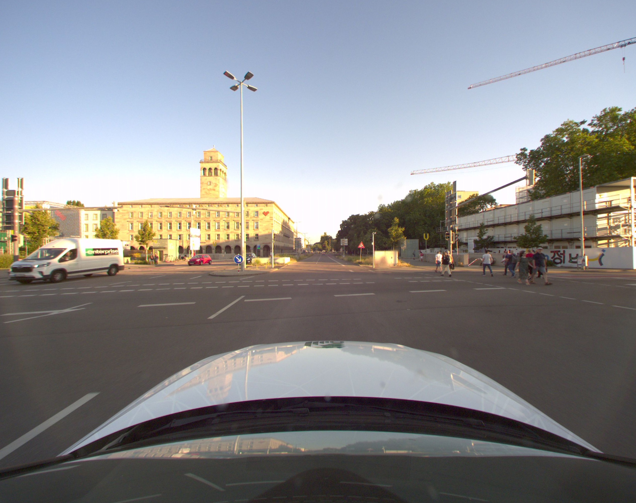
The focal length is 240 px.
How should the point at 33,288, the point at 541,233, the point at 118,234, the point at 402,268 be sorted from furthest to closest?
the point at 118,234 > the point at 541,233 > the point at 402,268 > the point at 33,288

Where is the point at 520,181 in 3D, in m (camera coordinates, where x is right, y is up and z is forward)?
(11.41, 3.91, 13.39)

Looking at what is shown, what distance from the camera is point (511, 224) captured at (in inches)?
1459

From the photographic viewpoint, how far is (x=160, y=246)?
44307mm

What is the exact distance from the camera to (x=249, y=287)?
11239 mm

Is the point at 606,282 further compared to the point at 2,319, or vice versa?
the point at 606,282

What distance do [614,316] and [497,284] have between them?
6633mm

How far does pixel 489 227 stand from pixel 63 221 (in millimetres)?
67195

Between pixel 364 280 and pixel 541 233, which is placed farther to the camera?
pixel 541 233

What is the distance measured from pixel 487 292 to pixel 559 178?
1721 inches

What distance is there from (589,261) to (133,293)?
38.9 metres

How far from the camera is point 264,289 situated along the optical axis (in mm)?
10513

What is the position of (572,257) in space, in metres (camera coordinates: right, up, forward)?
(28.17, -0.69, 26.38)

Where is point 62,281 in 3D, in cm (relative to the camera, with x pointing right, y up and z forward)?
(-1518, -177, 1461)

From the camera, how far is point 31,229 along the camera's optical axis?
887 inches

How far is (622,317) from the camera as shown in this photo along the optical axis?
212 inches

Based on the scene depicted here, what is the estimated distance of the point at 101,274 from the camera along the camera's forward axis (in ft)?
56.7

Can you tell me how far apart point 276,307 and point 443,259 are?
13.1 meters

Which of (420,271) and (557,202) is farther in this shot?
(557,202)

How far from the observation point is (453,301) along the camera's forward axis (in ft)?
24.5

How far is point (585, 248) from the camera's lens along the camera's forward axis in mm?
25145

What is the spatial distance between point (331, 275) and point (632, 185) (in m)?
34.9

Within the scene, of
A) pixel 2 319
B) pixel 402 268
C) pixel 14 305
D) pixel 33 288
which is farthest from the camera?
pixel 402 268
